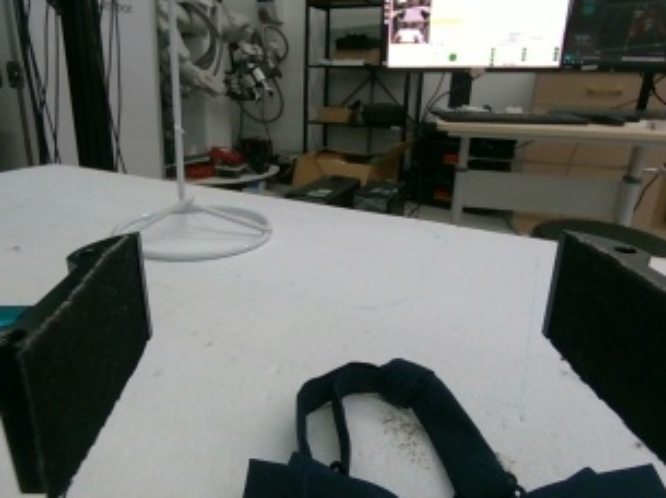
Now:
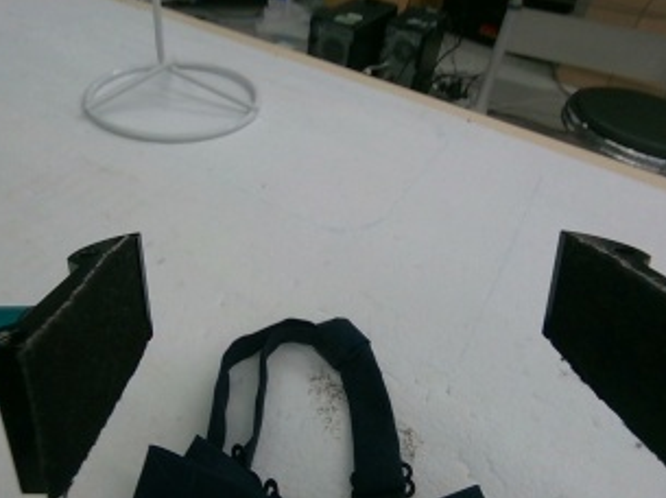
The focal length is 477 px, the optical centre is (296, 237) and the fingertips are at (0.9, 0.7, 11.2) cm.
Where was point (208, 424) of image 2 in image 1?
[298, 449]
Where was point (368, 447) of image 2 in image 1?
[464, 463]
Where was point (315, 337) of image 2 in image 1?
[379, 379]
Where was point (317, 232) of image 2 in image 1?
[351, 310]
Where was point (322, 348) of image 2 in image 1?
[387, 391]
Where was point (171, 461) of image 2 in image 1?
[275, 469]
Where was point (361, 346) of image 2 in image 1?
[427, 376]
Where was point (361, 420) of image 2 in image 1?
[447, 443]
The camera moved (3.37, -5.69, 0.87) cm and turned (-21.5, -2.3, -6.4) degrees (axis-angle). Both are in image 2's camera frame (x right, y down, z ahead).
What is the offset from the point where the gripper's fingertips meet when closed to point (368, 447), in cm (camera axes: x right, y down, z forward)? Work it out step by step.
Same point in image 1: (464, 463)
Lens distortion: small
Without the rotation = (464, 463) rotated by (21.5, 2.3, 6.4) degrees = (453, 287)
Shift in y = 287 - 447 = -160 px
Pixels from centre = 287 - 237 = 50 px
Depth = (focal length * move down - pixels from centre * move ahead) / shift = (477 * (-5.69) - 50 * 0.87) / (-160) = (-2714.13 - 43.5) / (-160) = -2757.63 / (-160) = 17.2 cm
Right of the camera = (x - centre x) * depth / focal length = (368 - 296) * 17.2 / 477 = 2.6 cm
Down from the camera = (y - centre y) * depth / focal length = (447 - 237) * 17.2 / 477 = 7.6 cm
Offset = (right, down, depth) - fingertips = (2.6, 7.6, 17.2) - (0.9, 0.7, 11.2) = (1.7, 6.9, 6.0) cm
Would the fingertips close on that exact spot? no
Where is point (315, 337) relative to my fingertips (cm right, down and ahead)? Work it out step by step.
Same point in image 1: (379, 379)
Lens distortion: small
Without the rotation = (379, 379) rotated by (21.5, 2.3, 6.4) degrees = (389, 206)
Shift in y = 206 - 337 = -131 px
Pixels from centre = 206 - 237 = -31 px
Depth = (focal length * move down - pixels from centre * move ahead) / shift = (477 * (-5.69) - (-31) * 0.87) / (-131) = (-2714.13 - (-26.97)) / (-131) = -2687.16 / (-131) = 20.5 cm
Right of the camera = (x - centre x) * depth / focal length = (315 - 296) * 20.5 / 477 = 0.8 cm
Down from the camera = (y - centre y) * depth / focal length = (337 - 237) * 20.5 / 477 = 4.3 cm
Offset = (right, down, depth) - fingertips = (0.8, 4.3, 20.5) - (0.9, 0.7, 11.2) = (-0.1, 3.6, 9.3) cm
Would the fingertips close on that exact spot? no
